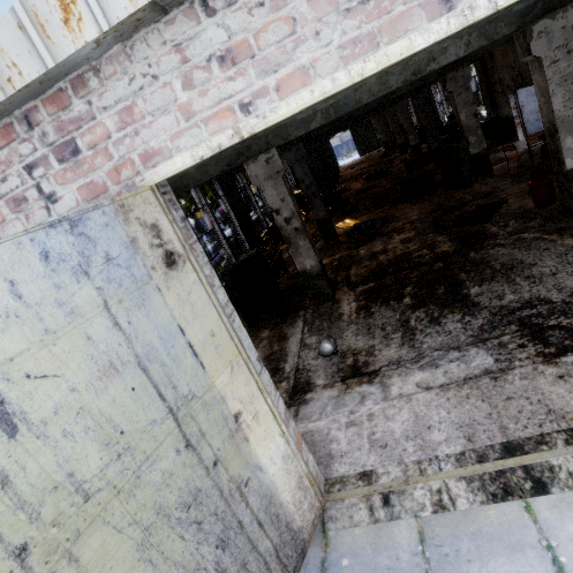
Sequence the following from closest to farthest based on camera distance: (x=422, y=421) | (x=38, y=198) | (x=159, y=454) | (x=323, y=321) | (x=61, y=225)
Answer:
(x=61, y=225)
(x=159, y=454)
(x=38, y=198)
(x=422, y=421)
(x=323, y=321)

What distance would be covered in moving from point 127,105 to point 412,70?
6.40 meters

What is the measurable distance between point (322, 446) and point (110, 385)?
11.2 ft

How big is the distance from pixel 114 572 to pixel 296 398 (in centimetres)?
414

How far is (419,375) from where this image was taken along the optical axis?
218 inches

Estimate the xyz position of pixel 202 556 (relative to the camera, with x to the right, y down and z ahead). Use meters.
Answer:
(-0.64, 2.04, 2.88)

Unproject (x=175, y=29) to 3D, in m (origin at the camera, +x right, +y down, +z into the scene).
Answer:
(-0.83, -1.93, 2.68)

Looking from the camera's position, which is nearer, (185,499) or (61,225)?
(61,225)

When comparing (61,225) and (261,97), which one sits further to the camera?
(261,97)

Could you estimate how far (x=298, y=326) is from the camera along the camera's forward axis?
29.0 feet

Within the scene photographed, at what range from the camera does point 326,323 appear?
27.4 feet

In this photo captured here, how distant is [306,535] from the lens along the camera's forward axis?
12.8 feet

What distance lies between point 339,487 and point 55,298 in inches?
146

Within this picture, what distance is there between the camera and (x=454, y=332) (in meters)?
6.07

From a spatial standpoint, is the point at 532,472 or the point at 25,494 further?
the point at 532,472

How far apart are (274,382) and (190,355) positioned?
165 inches

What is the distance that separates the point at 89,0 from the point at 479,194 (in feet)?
40.5

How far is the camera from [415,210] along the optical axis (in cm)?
1358

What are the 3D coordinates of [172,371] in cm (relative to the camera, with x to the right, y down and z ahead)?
(-90, 67, 295)

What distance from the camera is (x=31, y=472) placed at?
2099 mm

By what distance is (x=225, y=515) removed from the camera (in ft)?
10.2

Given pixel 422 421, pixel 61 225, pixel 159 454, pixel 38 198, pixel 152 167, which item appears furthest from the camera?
pixel 422 421

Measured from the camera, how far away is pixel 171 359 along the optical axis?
2958mm
